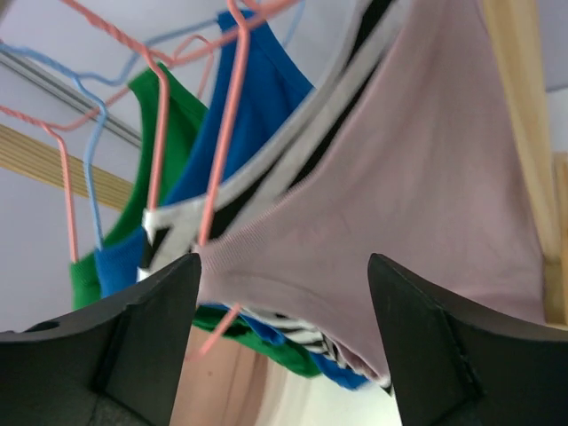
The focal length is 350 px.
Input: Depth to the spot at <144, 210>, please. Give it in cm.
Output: The camera sees the spot at <144, 210> at a depth of 36.1 cm.
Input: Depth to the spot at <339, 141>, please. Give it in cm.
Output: The camera sees the spot at <339, 141> at a depth of 20.9 cm.
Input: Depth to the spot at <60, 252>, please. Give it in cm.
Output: The camera sees the spot at <60, 252> at a depth of 76.2 cm.
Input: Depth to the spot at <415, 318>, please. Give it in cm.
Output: The camera sees the spot at <415, 318> at a depth of 9.6 cm.
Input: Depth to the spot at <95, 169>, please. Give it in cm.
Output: The camera sees the spot at <95, 169> at a depth of 49.5 cm.
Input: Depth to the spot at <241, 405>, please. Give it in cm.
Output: The camera sees the spot at <241, 405> at a depth of 62.9 cm.
